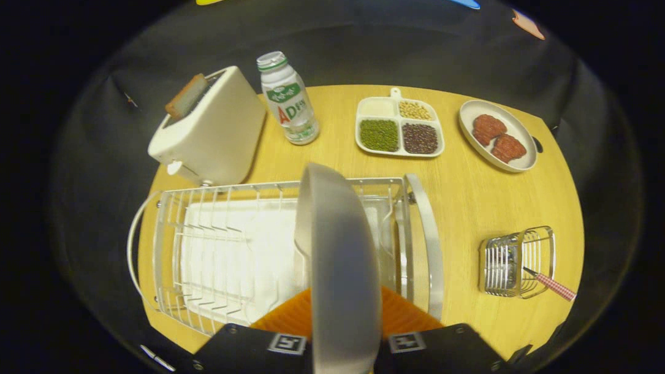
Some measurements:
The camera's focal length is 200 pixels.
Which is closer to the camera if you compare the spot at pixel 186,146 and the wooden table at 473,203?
The closer one is the spot at pixel 186,146.
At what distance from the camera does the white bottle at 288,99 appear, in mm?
241 mm.
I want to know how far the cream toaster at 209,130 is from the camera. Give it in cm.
About 21.9 cm.
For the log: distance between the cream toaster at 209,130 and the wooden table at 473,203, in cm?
That's roughly 40.6 cm.
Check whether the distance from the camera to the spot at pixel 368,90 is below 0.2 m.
Nope
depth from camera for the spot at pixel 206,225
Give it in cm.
Close to 29.9 cm.
